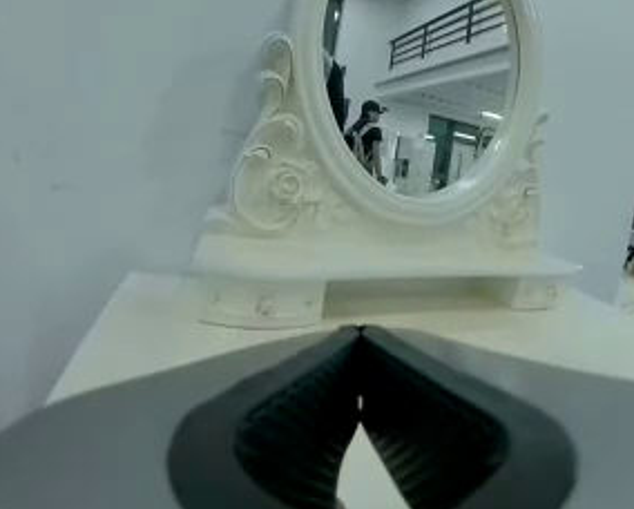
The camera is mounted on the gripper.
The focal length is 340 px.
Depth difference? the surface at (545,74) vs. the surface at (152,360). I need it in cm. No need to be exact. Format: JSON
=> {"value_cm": 23}
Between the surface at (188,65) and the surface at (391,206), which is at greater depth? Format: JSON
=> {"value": "surface at (391,206)"}
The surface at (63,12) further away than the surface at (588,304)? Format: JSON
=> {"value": false}
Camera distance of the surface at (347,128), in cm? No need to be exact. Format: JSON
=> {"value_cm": 57}
